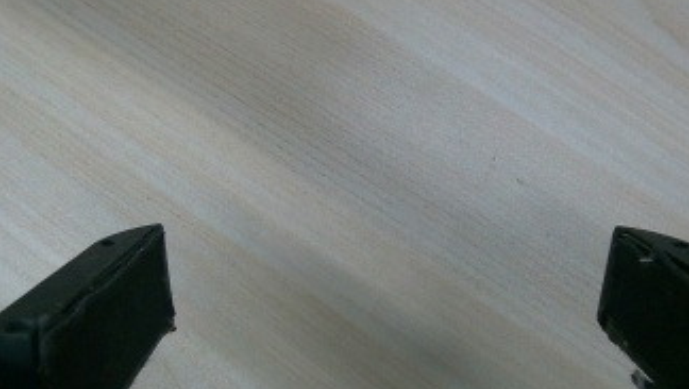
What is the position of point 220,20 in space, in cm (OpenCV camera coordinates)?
(-4.0, -5.6, 15.1)

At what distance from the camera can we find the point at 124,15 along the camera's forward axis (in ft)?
0.50

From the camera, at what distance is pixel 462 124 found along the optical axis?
0.471ft

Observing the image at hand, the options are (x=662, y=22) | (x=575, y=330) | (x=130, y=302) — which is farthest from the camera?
(x=662, y=22)

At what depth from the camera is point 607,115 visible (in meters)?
0.14

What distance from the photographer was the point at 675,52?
0.15m

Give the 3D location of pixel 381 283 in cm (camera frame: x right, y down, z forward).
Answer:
(1.1, 2.6, 13.3)

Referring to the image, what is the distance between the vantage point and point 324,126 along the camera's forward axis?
14.3 cm

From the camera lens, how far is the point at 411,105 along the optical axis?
0.14 meters

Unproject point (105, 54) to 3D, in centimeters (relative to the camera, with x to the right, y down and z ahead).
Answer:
(-7.6, -4.5, 14.8)

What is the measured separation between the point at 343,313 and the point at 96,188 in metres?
0.08

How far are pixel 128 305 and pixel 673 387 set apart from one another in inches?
3.52

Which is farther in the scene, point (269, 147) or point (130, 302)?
point (269, 147)

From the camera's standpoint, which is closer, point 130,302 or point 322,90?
point 130,302

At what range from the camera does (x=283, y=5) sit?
152 millimetres

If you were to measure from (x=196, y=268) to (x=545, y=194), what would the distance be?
106 millimetres

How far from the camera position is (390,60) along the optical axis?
14.8cm

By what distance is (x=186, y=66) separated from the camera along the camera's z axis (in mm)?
147

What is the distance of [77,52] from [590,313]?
176 mm

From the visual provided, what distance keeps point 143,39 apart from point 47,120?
1.53 inches

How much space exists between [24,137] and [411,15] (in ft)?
0.42

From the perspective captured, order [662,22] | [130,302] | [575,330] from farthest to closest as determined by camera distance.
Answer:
[662,22] → [575,330] → [130,302]
